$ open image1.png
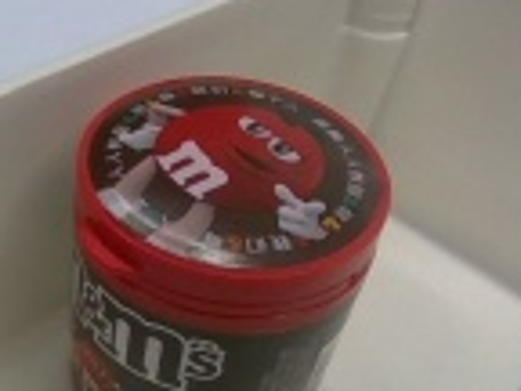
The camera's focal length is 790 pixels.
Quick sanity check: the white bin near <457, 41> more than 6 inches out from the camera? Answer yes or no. Yes
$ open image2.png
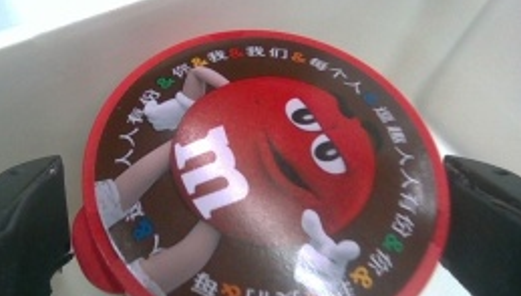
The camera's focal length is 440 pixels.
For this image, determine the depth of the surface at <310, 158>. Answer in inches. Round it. 3 inches
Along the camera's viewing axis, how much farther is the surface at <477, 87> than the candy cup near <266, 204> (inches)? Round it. 4 inches
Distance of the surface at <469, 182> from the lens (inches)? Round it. 3 inches
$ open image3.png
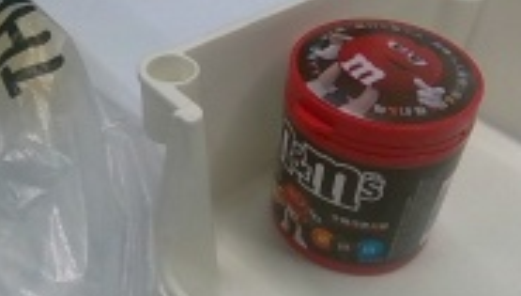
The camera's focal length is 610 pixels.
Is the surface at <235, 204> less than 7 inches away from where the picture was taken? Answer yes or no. No
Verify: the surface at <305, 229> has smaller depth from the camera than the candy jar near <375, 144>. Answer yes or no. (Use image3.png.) No
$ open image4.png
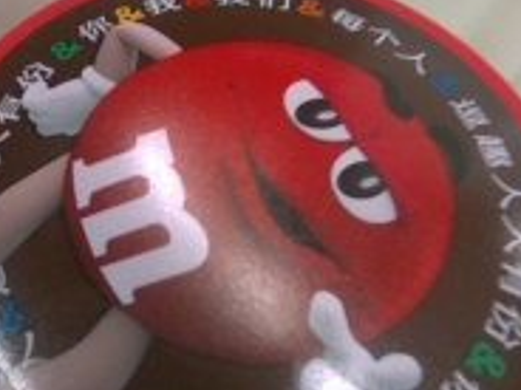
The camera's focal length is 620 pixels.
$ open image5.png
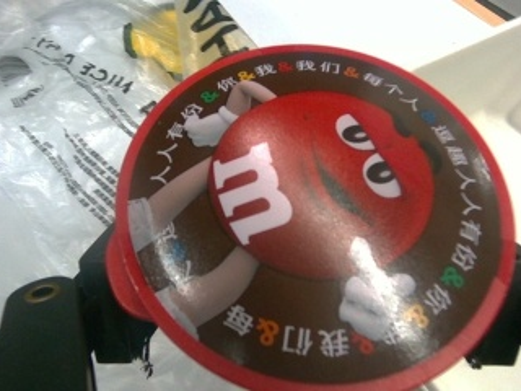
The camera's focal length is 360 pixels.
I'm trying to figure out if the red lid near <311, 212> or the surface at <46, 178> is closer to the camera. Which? The red lid near <311, 212>
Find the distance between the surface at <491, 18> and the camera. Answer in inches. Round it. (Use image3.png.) 12 inches
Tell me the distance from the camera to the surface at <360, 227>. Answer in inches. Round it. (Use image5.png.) 2 inches
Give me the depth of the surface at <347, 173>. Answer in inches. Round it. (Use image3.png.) 8 inches
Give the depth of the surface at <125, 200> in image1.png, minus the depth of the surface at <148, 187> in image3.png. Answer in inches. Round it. -2 inches
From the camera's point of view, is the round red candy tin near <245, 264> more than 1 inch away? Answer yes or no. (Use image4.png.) Yes
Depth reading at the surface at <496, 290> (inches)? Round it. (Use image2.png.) 3 inches
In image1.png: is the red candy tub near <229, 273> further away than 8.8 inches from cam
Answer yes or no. No
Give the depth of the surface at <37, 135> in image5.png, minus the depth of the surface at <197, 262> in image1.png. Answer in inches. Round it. 3 inches
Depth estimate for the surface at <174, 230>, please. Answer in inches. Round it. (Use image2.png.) 3 inches
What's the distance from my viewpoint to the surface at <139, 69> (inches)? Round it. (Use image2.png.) 3 inches
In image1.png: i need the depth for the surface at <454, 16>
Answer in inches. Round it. 10 inches
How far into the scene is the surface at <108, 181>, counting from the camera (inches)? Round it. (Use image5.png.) 8 inches
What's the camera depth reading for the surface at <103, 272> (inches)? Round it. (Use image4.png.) 2 inches
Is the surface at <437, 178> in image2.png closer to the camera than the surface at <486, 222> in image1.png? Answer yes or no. Yes
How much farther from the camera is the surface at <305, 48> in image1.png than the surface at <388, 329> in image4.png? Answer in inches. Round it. 8 inches
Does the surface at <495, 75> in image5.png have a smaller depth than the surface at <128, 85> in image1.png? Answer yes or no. No
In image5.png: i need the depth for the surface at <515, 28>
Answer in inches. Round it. 8 inches
